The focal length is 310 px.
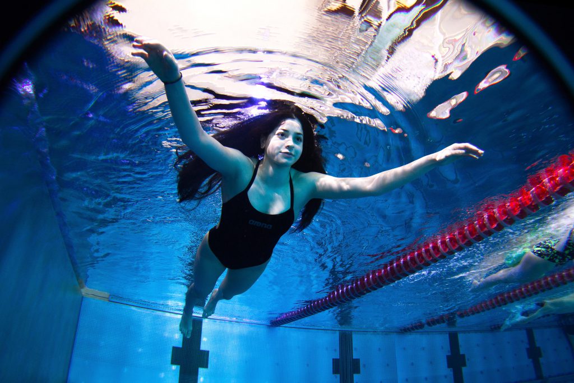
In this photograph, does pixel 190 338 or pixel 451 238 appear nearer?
pixel 451 238

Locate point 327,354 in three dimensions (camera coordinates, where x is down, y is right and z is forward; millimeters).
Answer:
(6481, 1620, 12266)

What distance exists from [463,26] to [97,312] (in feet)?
38.4

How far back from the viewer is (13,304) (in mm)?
4059

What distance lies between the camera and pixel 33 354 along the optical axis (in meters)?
5.23

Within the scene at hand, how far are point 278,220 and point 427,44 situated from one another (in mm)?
2182

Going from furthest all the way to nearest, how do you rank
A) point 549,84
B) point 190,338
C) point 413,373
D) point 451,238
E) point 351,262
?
point 413,373 → point 190,338 → point 351,262 → point 451,238 → point 549,84

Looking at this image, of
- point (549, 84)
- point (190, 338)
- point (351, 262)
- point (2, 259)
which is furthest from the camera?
point (190, 338)

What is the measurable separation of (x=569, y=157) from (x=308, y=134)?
3729 millimetres

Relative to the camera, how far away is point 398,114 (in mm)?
3668

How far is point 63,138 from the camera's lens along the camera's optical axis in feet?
14.0

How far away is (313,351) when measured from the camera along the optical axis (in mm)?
12156

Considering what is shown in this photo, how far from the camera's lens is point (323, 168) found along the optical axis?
3.61 meters

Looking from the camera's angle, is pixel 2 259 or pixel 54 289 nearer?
pixel 2 259

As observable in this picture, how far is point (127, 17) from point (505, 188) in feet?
18.6

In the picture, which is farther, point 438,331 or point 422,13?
point 438,331

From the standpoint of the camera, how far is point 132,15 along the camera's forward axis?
2709 mm

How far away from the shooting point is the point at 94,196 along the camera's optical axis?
5.70 meters

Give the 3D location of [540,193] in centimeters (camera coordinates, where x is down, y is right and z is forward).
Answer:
(3, 384, 466)

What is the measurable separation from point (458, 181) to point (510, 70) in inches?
82.4

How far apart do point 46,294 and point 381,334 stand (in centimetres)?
1232

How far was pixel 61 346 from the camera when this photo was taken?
754cm

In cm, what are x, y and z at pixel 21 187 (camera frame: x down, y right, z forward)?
(-6, -348, 402)
